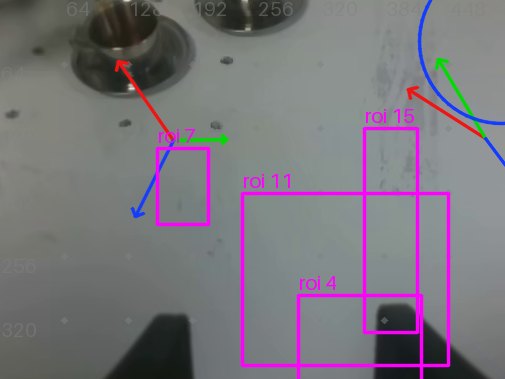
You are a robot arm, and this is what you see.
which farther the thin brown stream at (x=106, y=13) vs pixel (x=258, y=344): The thin brown stream at (x=106, y=13).
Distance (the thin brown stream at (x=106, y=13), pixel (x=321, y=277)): 273 millimeters.
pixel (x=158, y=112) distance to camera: 495 millimeters.
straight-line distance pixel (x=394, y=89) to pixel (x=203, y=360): 255 millimeters.
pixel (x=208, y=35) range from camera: 546 millimeters.
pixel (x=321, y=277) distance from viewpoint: 402 millimeters.
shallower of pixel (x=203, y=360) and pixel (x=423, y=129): Pixel (x=203, y=360).
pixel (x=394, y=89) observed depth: 494 millimeters.
